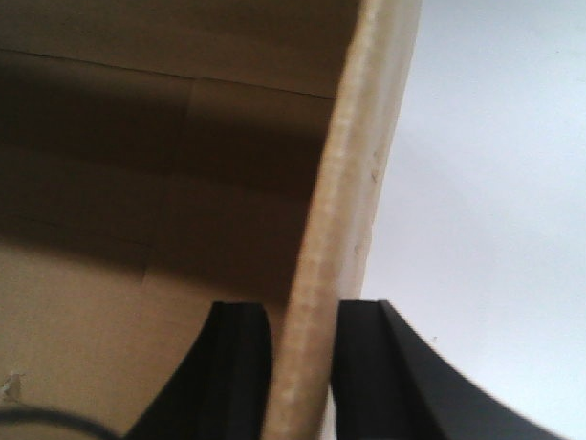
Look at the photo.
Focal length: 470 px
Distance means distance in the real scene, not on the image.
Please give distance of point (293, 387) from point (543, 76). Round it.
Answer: It's about 33 cm.
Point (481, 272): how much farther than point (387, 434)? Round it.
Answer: Point (481, 272) is farther by 24 cm.
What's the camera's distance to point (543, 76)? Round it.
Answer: It's about 33 cm away.
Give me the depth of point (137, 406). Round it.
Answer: 33 cm, roughly.
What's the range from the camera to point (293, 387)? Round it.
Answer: About 8 cm from the camera.
